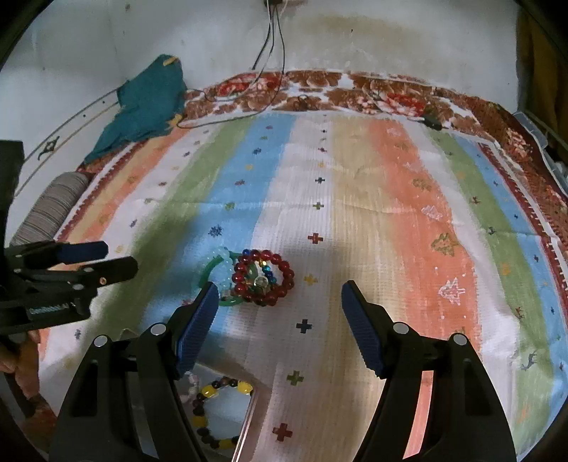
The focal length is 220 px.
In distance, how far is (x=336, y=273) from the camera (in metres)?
0.246

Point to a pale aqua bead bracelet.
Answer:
[222, 265]

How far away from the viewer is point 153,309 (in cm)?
23.3

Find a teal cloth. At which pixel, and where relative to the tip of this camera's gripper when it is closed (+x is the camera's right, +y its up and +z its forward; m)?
(142, 103), offset (-0.582, 0.567, 0.516)

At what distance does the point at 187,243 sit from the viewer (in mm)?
301

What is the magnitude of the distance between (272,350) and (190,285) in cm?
13.3

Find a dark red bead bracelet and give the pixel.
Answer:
(265, 277)

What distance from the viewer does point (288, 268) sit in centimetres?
25.7

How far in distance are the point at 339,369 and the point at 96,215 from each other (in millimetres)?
575

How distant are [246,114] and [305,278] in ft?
1.909

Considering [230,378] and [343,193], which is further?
[343,193]

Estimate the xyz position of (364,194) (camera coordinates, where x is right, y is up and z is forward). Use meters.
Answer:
(0.128, 0.059, 0.324)

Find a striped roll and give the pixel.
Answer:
(50,210)

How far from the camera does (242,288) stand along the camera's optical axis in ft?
0.765

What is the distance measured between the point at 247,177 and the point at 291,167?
8.3 cm

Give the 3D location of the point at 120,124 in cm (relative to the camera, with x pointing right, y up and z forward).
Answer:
(-66.0, 43.6, 62.0)

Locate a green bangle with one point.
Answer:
[231, 302]

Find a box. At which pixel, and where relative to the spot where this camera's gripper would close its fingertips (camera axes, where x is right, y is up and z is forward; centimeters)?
[250,409], offset (-3.2, -13.1, 2.6)

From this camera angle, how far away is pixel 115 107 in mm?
761

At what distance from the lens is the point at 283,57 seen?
0.694 metres

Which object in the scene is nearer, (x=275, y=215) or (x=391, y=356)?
(x=391, y=356)

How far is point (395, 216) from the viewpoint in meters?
0.289

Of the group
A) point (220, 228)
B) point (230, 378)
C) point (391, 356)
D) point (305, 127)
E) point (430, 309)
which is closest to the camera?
point (391, 356)
